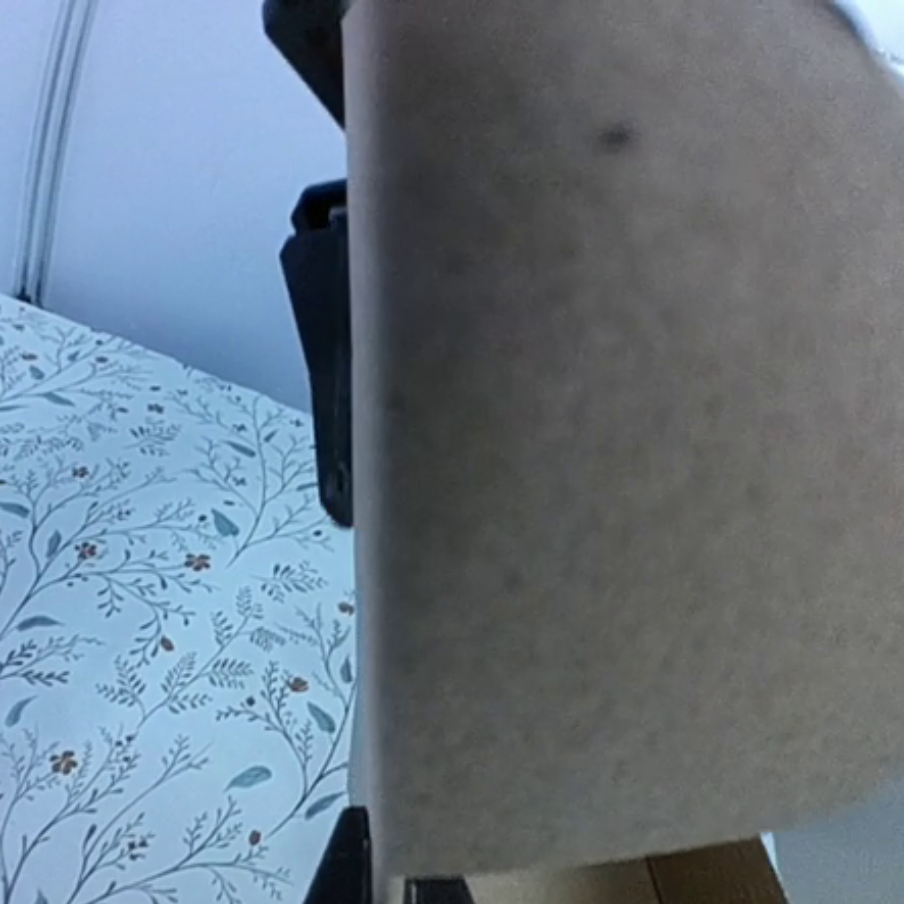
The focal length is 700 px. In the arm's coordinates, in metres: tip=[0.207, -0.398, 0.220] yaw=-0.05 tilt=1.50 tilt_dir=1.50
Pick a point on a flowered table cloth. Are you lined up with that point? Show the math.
Flowered table cloth: at (49, 603)
Where the gripper would land, going straight down: below the image
Error right in the image ≈ -0.142 m
Error up in the image ≈ 0.238 m
Image right, in the arm's axes = (cos(yaw), sin(yaw)) = (cos(-0.05), sin(-0.05)) = (0.999, -0.050)
Image up, in the arm's axes = (-sin(yaw), cos(yaw)) = (0.050, 0.999)
Move = error right * image right + error up * image up = -0.142 * (0.999, -0.050) + 0.238 * (0.050, 0.999) = (-0.130, 0.245) m
Target = tip + move = (0.207, -0.398) + (-0.130, 0.245) = (0.077, -0.153) m
Length of the move = sqrt((-0.130)^2 + 0.245^2) = 0.277 m
Lined up (within 0.02 m)? 0.277 >= 0.02, so no
